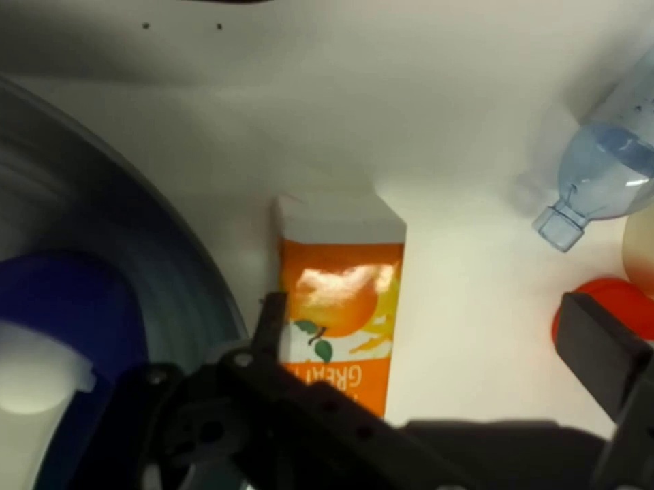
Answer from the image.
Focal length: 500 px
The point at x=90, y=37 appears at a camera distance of 0.16m.
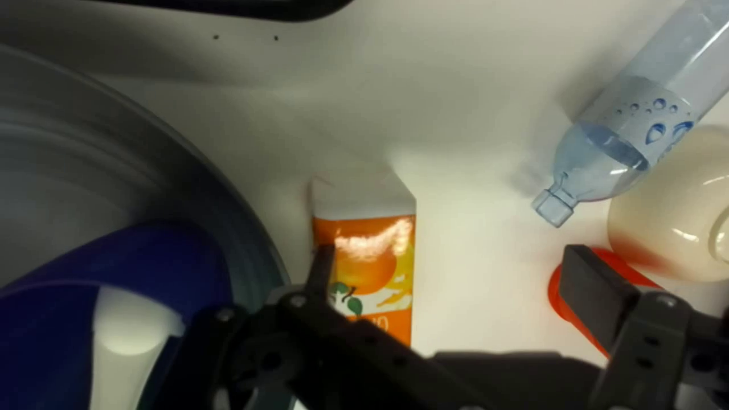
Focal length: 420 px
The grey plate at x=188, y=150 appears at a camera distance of 0.15m.
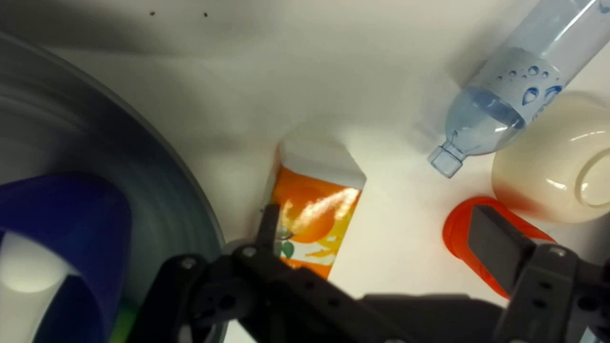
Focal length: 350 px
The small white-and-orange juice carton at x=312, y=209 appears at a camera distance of 0.16m.
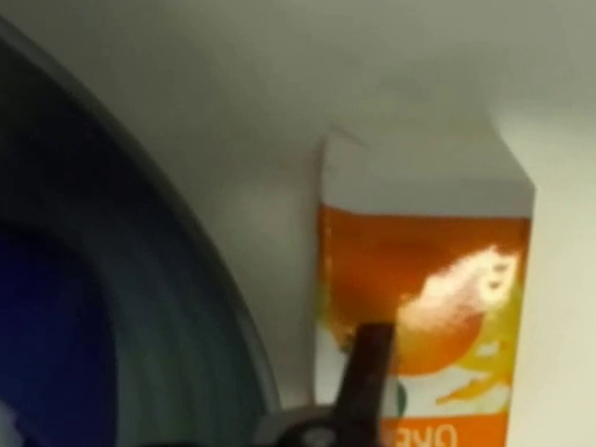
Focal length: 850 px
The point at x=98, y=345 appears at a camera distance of 0.18m.
